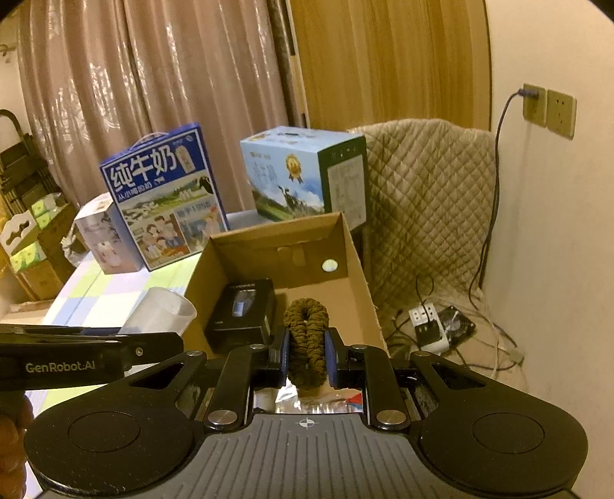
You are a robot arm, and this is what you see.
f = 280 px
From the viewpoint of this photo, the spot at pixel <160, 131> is 129.9 centimeters away.
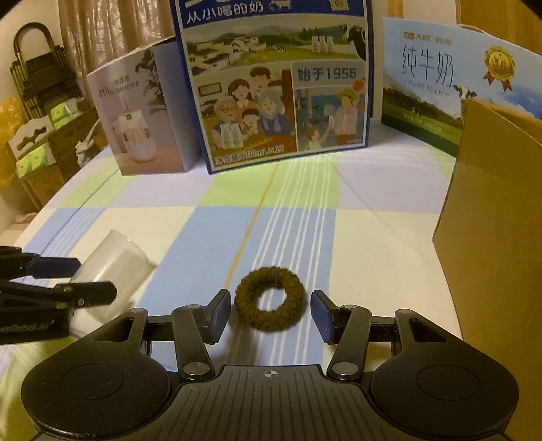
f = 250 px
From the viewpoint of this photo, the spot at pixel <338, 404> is 4.5 centimeters away.
